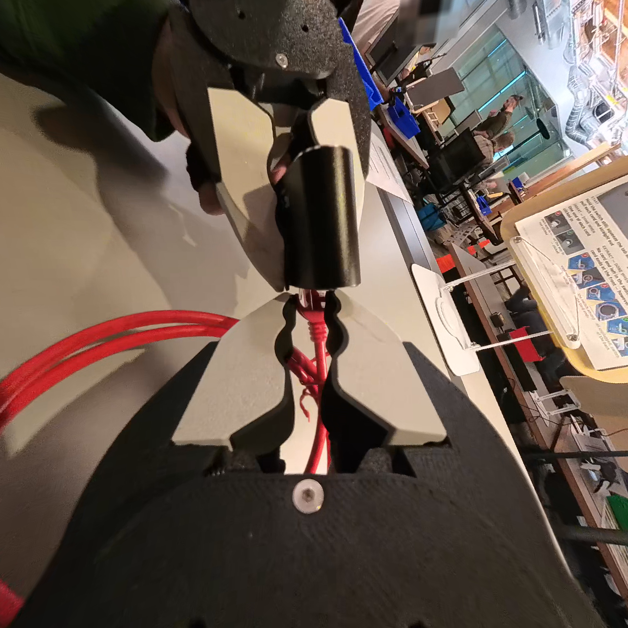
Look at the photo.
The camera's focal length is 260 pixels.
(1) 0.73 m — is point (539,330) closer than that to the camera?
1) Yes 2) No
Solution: 2) No
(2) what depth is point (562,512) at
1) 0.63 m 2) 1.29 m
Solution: 2) 1.29 m
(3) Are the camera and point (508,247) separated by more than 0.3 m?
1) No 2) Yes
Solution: 2) Yes
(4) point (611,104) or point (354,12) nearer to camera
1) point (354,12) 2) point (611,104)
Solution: 1) point (354,12)
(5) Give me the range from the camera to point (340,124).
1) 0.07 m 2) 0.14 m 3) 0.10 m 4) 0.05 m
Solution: 2) 0.14 m
